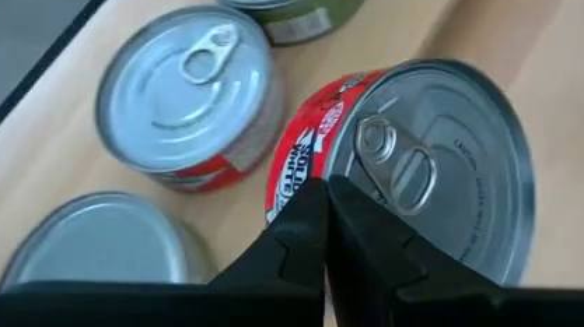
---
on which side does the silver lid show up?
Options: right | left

left

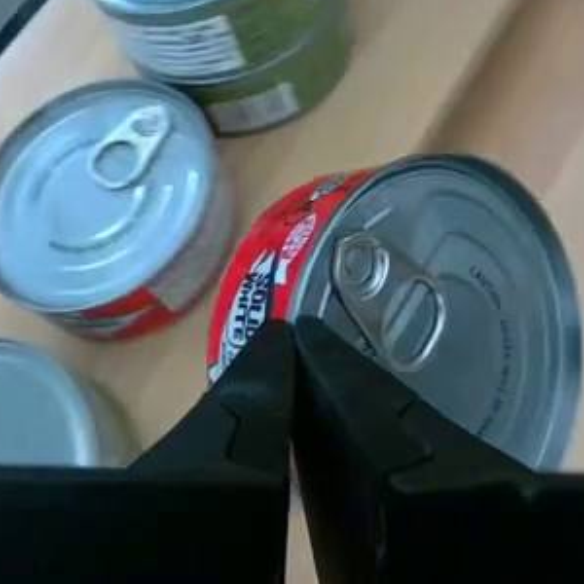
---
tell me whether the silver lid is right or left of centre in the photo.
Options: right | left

left

